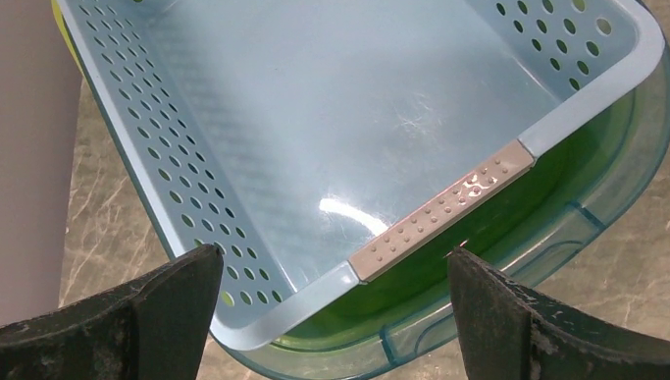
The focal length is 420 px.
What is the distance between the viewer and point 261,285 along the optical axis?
22.9cm

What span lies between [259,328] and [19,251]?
322mm

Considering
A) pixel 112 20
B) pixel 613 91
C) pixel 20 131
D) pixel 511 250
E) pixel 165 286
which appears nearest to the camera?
pixel 165 286

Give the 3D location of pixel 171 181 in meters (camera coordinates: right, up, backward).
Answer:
(-0.084, 0.004, -0.221)

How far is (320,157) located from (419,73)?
0.08 m

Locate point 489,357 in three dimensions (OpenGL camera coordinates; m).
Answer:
(0.038, -0.041, -0.101)

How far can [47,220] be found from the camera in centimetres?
39.9

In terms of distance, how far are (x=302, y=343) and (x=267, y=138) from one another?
0.14 m

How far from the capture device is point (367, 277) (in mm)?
161

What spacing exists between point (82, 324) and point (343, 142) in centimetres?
20.8

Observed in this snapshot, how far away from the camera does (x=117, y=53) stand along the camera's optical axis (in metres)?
0.27

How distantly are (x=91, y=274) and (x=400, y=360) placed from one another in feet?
1.07

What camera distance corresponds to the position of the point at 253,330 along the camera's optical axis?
0.557 feet

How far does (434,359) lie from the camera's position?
0.31 metres

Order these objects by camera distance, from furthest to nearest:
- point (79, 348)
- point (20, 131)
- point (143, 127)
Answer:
point (20, 131) → point (143, 127) → point (79, 348)

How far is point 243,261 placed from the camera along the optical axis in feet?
0.75

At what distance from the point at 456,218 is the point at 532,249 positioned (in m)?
0.04

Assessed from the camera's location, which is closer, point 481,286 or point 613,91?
point 481,286

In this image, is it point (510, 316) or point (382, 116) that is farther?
point (382, 116)

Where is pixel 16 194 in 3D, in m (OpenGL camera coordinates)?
(-0.275, -0.004, -0.371)

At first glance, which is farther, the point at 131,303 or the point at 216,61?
the point at 216,61

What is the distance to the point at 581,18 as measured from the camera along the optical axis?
17.8 cm

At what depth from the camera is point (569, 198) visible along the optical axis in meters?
0.18
